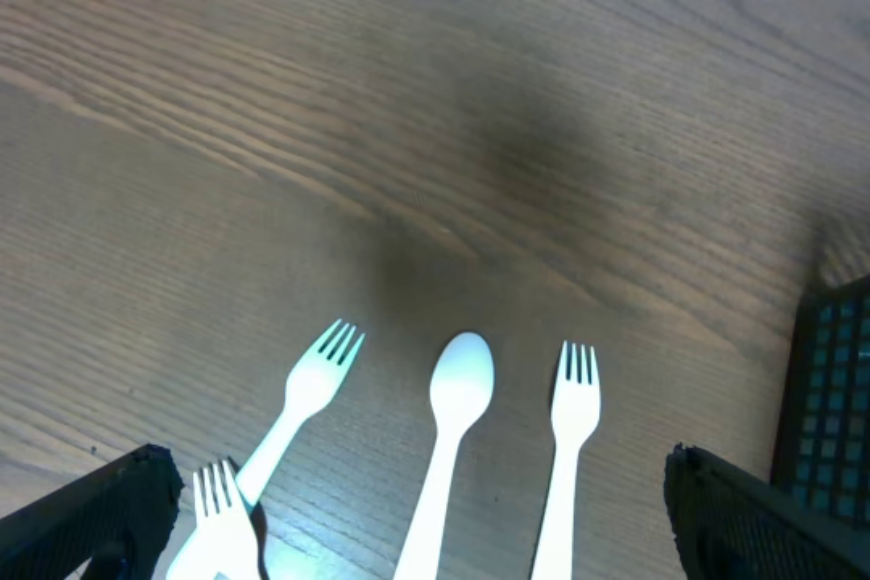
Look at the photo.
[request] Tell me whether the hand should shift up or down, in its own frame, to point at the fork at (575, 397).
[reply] It's down.
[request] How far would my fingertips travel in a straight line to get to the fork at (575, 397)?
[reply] 8.2 inches in a straight line.
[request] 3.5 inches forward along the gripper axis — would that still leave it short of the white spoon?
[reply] yes
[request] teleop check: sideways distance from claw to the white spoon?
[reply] 1.0 inches to the right, approximately.
